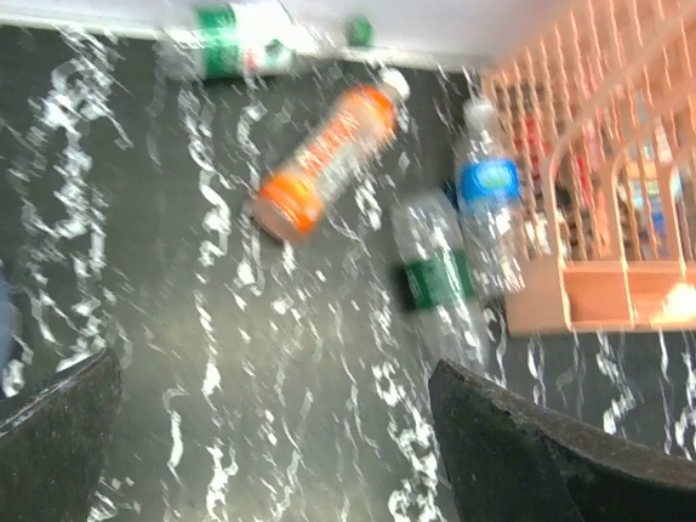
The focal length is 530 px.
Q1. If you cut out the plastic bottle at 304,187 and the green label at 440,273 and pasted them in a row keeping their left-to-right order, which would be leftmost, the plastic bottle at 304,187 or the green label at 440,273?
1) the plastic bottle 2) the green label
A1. 1

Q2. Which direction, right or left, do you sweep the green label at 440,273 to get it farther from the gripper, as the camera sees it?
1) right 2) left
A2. 1

